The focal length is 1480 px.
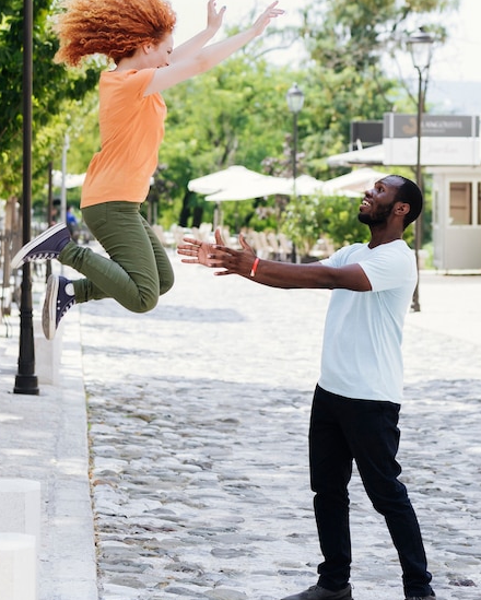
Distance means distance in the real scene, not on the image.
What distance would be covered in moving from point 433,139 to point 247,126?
114ft

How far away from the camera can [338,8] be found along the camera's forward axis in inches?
2468

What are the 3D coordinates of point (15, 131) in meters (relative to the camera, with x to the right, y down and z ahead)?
(-2.23, -1.67, 14.73)

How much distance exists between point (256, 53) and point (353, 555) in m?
67.8

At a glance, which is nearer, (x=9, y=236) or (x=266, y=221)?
(x=9, y=236)

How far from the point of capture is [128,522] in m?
8.03

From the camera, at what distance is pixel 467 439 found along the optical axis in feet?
37.5

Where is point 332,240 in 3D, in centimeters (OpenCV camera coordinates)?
(255, -163, 4096)

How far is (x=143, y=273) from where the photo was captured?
5863 millimetres

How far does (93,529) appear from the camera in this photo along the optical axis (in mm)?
7670

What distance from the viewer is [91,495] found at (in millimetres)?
8717

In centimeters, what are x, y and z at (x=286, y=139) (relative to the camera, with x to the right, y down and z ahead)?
(203, -702, 6471)

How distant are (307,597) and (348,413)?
895 millimetres

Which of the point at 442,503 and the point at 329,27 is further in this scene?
the point at 329,27

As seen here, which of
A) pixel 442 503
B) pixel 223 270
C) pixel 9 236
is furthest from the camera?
pixel 9 236

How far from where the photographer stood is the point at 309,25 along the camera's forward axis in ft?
213

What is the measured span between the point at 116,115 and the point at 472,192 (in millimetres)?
39162

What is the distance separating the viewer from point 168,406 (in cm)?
1331

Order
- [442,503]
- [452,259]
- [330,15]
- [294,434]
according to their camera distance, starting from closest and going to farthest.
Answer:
[442,503] → [294,434] → [452,259] → [330,15]

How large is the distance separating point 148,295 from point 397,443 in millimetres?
1161

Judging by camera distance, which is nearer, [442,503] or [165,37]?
[165,37]

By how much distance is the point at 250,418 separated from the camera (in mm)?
12615

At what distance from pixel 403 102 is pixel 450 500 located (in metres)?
72.2
